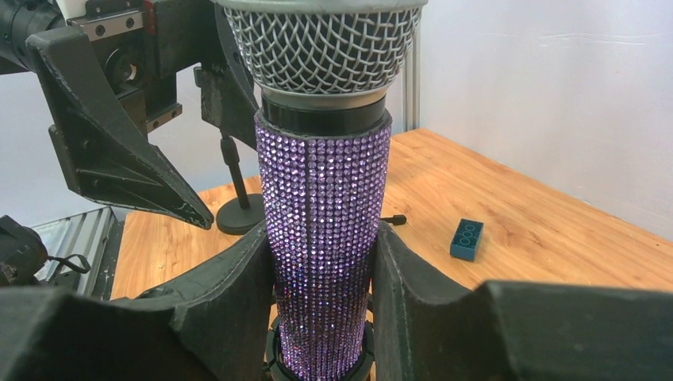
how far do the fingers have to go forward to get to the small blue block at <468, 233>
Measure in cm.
17.3 cm.
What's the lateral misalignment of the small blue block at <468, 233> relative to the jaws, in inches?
Right: 7.6 in.
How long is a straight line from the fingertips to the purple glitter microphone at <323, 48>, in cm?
9.1 cm.
